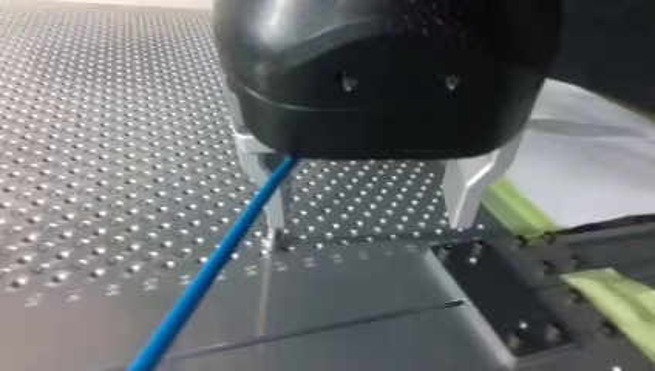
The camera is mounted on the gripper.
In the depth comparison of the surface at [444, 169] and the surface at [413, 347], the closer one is the surface at [413, 347].
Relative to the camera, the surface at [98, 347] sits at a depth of 24 centimeters.
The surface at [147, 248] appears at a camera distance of 31 centimeters.
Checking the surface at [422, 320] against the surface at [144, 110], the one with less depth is the surface at [422, 320].
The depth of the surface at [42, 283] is 27 centimeters.
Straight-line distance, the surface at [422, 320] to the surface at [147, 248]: 18 centimeters.
